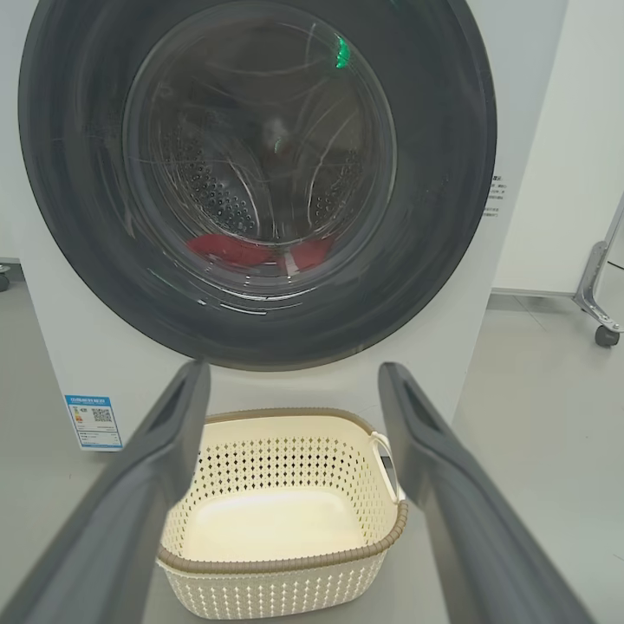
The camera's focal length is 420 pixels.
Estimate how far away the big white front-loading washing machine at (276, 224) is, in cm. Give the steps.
True size: about 58.6 cm
Edges: (12, 224), (507, 224)
Size in the image = 507 - 12 = 495 px
Depth = focal length * true size / size in the image = 420 * 58.6 / 495 = 49.7 cm
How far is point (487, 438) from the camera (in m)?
0.80
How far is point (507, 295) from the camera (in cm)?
139.5
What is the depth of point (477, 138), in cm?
41.3
